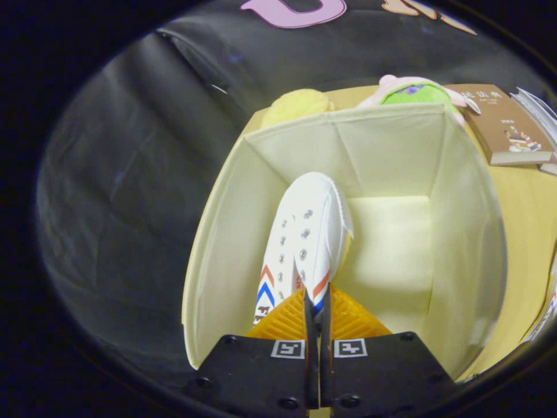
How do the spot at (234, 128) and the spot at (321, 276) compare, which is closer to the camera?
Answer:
The spot at (321, 276).
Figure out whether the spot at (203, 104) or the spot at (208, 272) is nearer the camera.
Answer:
The spot at (208, 272).
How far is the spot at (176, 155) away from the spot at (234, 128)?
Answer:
29.5 centimetres.
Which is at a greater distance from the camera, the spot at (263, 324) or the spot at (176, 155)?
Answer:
The spot at (176, 155).
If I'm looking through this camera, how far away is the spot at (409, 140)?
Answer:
12.6 centimetres.
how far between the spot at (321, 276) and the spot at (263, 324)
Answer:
5.5 centimetres.
